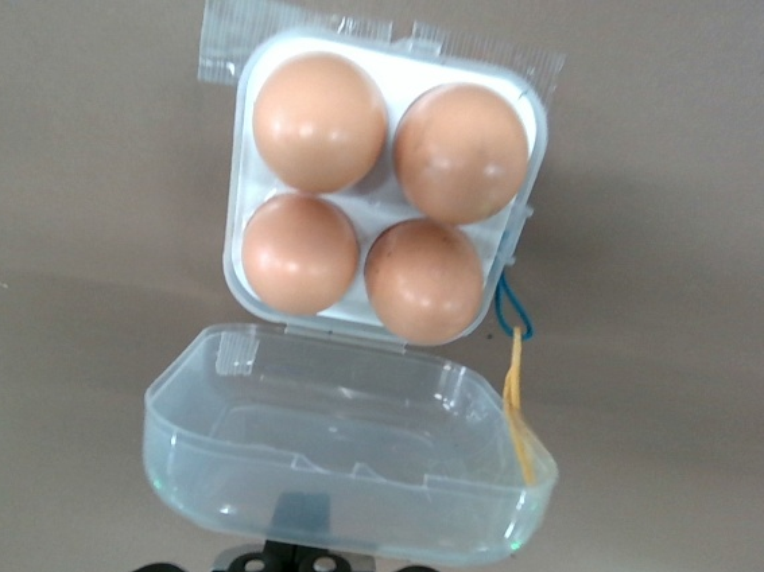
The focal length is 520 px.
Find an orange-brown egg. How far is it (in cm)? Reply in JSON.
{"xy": [318, 119], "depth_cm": 15.6}
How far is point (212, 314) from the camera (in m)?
0.243
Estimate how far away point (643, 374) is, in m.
0.252
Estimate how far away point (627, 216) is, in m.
0.216
